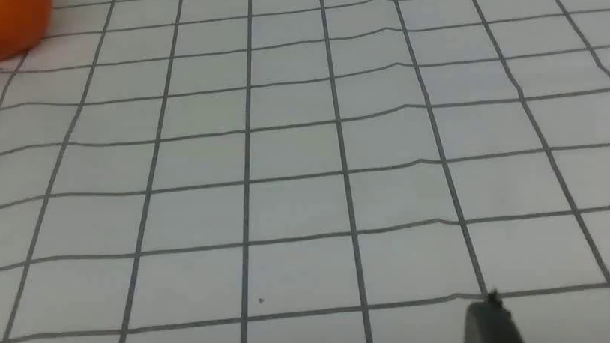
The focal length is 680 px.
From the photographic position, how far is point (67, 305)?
284mm

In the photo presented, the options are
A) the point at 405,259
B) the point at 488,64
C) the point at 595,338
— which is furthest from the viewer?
the point at 488,64

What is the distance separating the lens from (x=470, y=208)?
0.305 metres

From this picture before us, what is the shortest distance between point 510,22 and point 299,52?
12.9 centimetres

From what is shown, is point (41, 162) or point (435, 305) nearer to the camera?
point (435, 305)

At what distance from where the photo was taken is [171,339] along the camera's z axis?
0.879 ft

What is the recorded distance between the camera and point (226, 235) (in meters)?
0.306

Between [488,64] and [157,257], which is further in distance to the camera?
[488,64]

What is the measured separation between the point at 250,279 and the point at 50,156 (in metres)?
0.142

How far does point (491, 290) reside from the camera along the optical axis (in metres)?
0.271

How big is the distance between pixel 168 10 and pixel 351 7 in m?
0.125

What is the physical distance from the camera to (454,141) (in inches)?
13.34

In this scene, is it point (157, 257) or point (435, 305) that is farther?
point (157, 257)

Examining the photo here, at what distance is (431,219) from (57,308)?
16.5 centimetres

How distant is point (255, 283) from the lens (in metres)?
0.284

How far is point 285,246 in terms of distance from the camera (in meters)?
0.298

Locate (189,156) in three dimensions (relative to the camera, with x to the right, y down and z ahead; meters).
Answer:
(-0.060, -0.008, 0.349)

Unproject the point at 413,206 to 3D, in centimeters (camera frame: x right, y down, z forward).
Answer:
(4.9, 1.6, 30.8)

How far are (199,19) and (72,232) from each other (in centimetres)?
19.2

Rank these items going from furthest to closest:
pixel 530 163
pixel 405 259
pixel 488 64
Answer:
1. pixel 488 64
2. pixel 530 163
3. pixel 405 259

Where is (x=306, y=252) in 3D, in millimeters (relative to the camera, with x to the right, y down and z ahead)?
(1, 35, 294)

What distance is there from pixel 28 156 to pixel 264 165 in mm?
127

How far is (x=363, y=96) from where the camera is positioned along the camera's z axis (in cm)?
37.3
